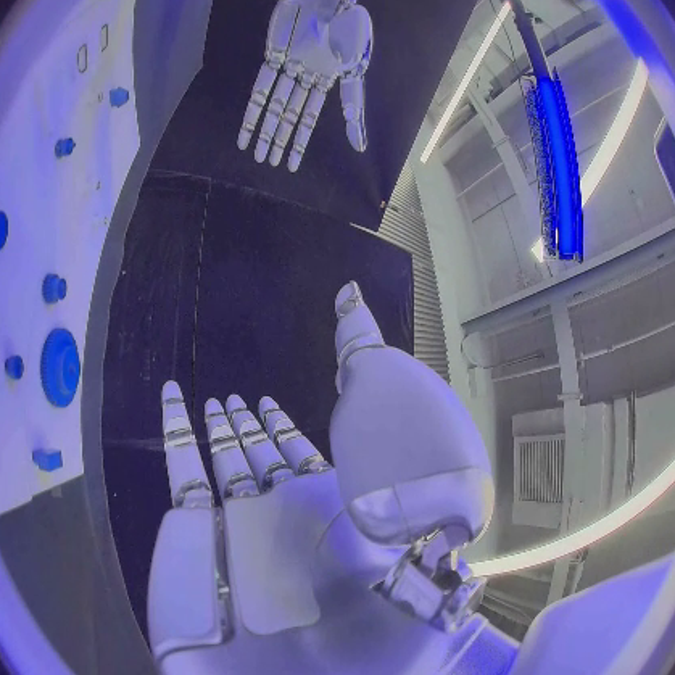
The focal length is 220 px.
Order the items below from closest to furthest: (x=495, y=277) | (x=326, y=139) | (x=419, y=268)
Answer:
(x=326, y=139) < (x=419, y=268) < (x=495, y=277)

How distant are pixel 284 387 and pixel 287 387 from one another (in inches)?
0.51

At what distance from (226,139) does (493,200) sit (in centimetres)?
272.4

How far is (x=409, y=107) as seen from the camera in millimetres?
848

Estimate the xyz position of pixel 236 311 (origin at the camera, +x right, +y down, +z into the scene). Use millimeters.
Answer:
(-374, -77, 749)

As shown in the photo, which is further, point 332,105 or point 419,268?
point 419,268

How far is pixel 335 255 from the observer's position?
1.025m

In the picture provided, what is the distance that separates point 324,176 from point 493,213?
221.4 cm

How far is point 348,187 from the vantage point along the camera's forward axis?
111.0cm

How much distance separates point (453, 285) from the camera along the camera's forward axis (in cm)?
174.6

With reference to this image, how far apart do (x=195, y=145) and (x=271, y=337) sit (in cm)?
71.9

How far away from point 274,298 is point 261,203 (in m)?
0.352

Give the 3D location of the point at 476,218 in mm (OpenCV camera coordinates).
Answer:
(1703, -1180, 2212)

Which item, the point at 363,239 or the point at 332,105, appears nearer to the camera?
the point at 332,105

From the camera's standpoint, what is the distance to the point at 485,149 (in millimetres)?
1931

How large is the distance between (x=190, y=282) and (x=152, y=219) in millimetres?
262

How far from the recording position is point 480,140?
1.966 metres

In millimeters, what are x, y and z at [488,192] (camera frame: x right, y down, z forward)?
(1819, -1403, 2026)

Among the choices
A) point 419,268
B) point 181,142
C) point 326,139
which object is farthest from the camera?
point 419,268

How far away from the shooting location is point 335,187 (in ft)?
3.565

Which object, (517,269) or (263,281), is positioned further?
(517,269)

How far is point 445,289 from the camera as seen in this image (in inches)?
64.85

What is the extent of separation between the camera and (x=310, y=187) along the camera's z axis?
1008mm
